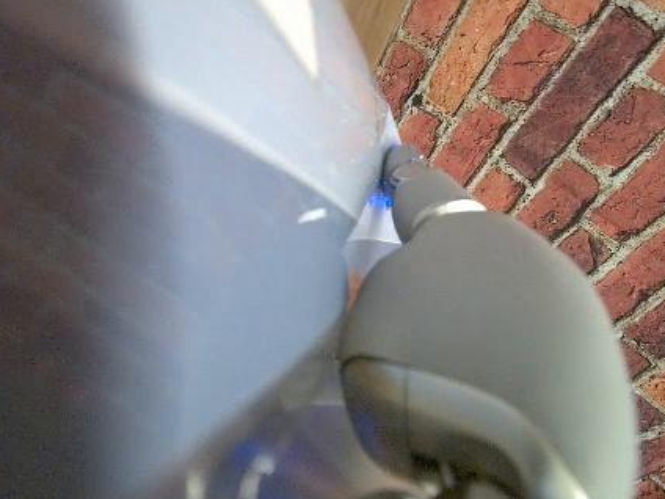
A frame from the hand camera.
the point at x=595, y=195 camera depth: 46.9 cm
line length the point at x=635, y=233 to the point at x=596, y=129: 13.4 cm
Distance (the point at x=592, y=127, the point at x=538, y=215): 11.4 cm
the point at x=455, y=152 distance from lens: 52.1 cm
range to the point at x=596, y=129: 44.6 cm
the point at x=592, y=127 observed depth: 44.7 cm
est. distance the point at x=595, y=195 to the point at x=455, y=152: 18.1 cm
